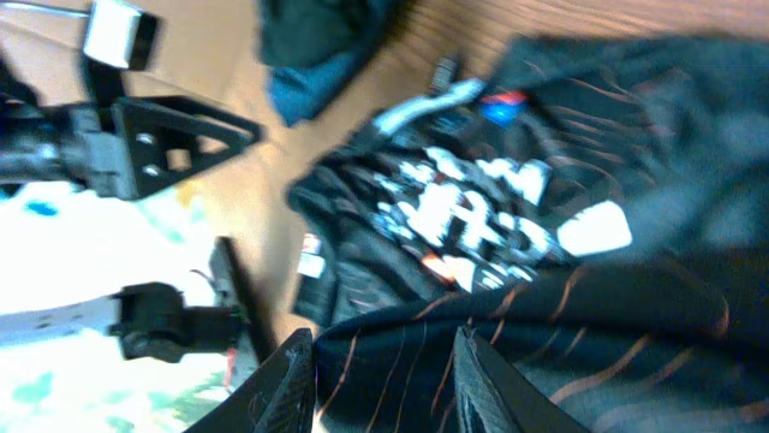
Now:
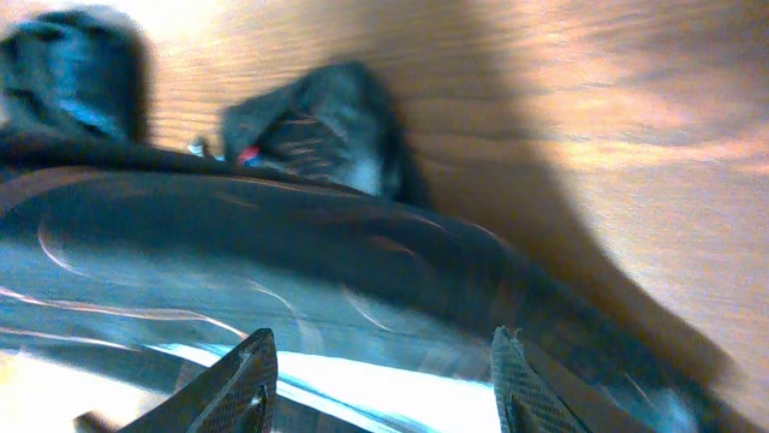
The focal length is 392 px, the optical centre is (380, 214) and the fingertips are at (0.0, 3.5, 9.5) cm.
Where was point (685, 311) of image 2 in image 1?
out of view
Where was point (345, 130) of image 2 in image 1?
[675, 132]
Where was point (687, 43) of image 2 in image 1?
out of view
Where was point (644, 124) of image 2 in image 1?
out of view
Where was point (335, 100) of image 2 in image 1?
[687, 85]
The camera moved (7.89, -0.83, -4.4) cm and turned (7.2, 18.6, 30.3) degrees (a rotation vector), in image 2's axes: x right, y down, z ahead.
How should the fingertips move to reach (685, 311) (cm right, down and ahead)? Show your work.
Match in image 1: out of view, so can't triangulate
Depth ≈ 20.1 cm
Right of the camera ≈ 15.8 cm
Down from the camera ≈ 5.0 cm
From the fingertips = (right, down, depth) − fingertips = (15.8, 5.0, 20.1) − (0.0, 3.5, 9.5) = (15.8, 1.5, 10.6) cm
Between the fingers? no
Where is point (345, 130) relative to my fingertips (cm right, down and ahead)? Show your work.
Match in image 1: (675, 132)
Lens distortion: small
With the camera's turn undone = (675, 132) rotated by (-7.2, -18.6, -30.3) degrees = (456, 104)
Disparity in x = 456 − 345 = 111 px
Pixels from centre = 456 − 380 = 76 px
Depth = (focal length × move right − pixels from centre × move ahead) / disparity = (392 × 7.89 − 76 × (-4.4)) / 111 = (3092.88 − (-334.4)) / 111 = 3427.28 / 111 = 30.9 cm
Right of the camera = (x − centre x) × depth / focal length = (345 − 380) × 30.9 / 392 = -2.8 cm
Down from the camera = (y − centre y) × depth / focal length = (130 − 214) × 30.9 / 392 = -6.6 cm
From the fingertips = (right, down, depth) − fingertips = (-2.8, -6.6, 30.9) − (0.0, 3.5, 9.5) = (-2.8, -10.1, 21.4) cm
Between the fingers? no
